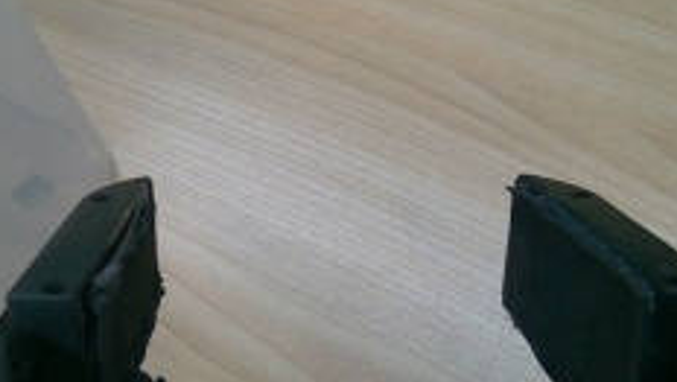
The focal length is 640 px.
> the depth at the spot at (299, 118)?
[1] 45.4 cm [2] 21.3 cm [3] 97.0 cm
2
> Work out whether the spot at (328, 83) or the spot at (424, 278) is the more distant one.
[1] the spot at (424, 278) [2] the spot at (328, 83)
2
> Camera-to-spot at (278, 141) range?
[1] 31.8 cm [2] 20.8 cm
2
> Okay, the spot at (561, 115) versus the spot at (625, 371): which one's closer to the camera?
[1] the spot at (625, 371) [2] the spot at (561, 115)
1
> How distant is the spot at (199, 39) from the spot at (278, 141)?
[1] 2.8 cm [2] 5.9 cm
2
